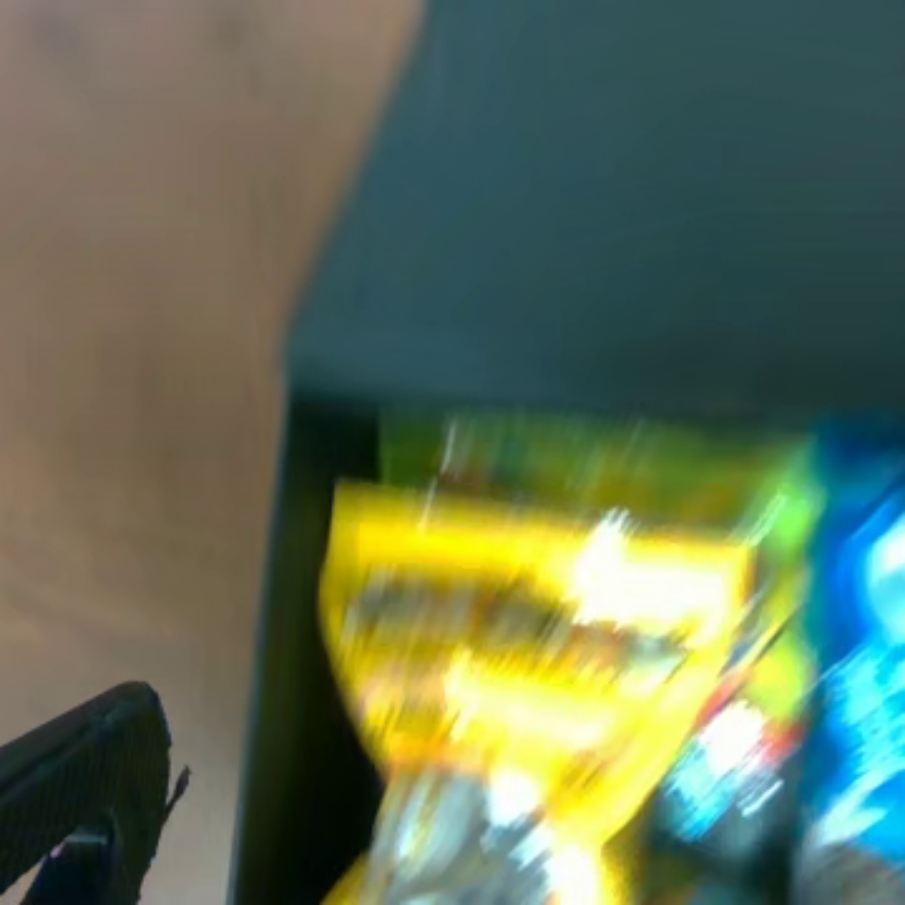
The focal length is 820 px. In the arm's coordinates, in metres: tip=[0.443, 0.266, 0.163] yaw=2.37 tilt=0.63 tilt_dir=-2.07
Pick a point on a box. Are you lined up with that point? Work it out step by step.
Box: pixel (702, 217)
Spot straight below the gripper: (637, 667)
Gap right in the picture ~ 0.019 m
Gap up in the picture ~ 0.114 m
Picture right, in the arm's axes = (cos(yaw), sin(yaw)) = (cos(2.37), sin(2.37)) = (-0.717, 0.697)
Picture up, in the arm's axes = (-sin(yaw), cos(yaw)) = (-0.697, -0.717)
Move = gap right * picture right + gap up * picture up = 0.019 * (-0.717, 0.697) + 0.114 * (-0.697, -0.717) = (-0.093, -0.068) m
New position = tip + move = (0.443, 0.266) + (-0.093, -0.068) = (0.350, 0.198) m
Distance to move = sqrt((-0.093)**2 + (-0.068)**2) = 0.115 m
Lined up (within 0.02 m)? 0.115 >= 0.02, so no
